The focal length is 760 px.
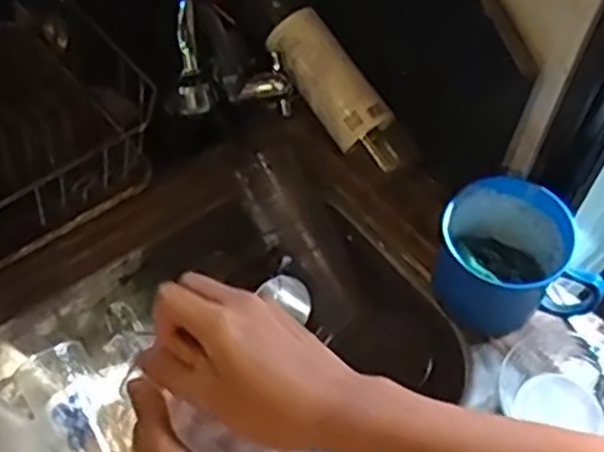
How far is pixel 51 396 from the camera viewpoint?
722 millimetres

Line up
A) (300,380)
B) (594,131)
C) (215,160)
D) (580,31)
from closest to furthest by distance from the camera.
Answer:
(300,380)
(580,31)
(594,131)
(215,160)

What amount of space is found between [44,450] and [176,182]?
0.919ft

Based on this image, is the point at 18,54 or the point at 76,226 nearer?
the point at 76,226

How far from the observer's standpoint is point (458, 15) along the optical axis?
0.668 m

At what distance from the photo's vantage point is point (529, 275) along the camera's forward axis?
2.355 ft

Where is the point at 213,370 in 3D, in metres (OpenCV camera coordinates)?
(-0.054, 0.088, 0.468)

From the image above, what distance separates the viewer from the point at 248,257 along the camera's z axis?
78.1cm

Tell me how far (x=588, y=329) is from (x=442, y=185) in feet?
0.648

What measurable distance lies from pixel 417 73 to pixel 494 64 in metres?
0.083

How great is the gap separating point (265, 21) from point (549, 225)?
0.366 metres

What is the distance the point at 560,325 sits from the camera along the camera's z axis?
0.695m

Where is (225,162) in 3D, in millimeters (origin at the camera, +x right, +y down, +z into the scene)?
(-79, -66, 795)

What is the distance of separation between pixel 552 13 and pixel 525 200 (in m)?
0.172

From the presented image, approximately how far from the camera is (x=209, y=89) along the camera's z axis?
1.834 ft

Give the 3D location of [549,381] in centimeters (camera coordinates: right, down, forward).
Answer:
(21.5, 13.5, 65.4)

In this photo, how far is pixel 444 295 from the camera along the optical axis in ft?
2.396

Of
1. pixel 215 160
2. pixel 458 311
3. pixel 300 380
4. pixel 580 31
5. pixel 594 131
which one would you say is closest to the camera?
pixel 300 380

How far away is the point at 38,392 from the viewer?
715 mm

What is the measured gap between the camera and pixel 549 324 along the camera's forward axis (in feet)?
2.292

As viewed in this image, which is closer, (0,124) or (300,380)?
(300,380)

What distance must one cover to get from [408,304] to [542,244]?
0.454 ft
